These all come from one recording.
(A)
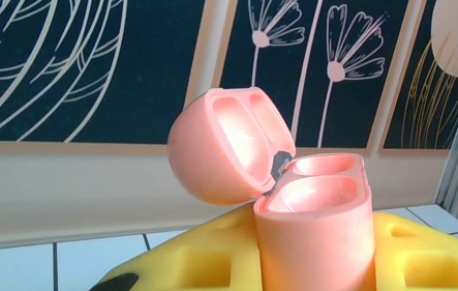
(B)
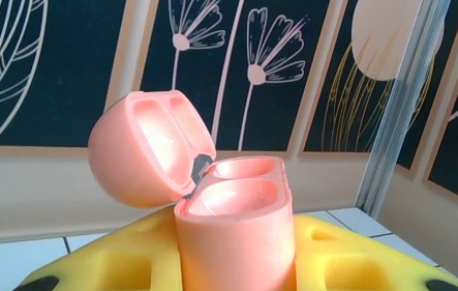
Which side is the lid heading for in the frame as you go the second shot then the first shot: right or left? right
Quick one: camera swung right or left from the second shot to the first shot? left
